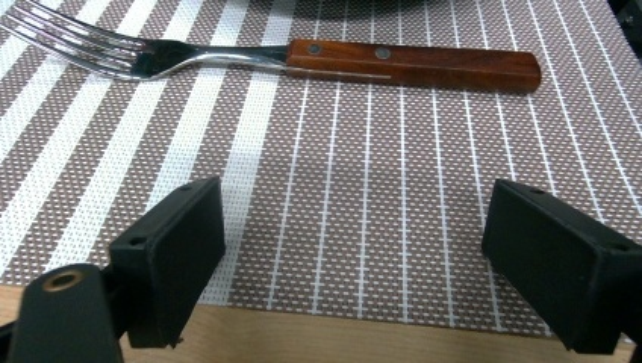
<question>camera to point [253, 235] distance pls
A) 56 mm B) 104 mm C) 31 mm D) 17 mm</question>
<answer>B</answer>
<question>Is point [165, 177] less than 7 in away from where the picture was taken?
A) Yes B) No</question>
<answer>A</answer>
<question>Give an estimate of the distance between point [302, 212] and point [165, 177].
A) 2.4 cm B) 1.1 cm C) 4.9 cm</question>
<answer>C</answer>
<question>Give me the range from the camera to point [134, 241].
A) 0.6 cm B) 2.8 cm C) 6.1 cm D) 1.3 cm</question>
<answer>C</answer>
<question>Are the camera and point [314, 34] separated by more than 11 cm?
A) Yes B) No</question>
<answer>A</answer>
